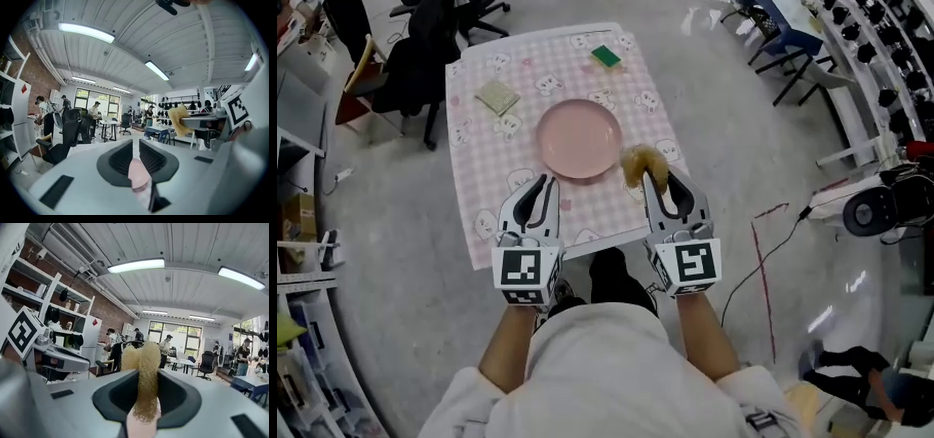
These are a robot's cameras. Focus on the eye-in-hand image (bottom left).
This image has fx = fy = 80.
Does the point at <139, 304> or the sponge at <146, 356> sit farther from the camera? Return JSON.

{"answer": "point at <139, 304>"}

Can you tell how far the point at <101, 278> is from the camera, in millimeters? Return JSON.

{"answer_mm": 2436}

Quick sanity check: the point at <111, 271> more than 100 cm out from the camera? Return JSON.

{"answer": true}

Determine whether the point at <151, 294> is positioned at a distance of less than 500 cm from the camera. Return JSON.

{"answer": true}

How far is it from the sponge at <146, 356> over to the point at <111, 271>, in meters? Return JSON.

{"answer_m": 2.093}

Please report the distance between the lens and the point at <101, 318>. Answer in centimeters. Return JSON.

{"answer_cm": 316.9}

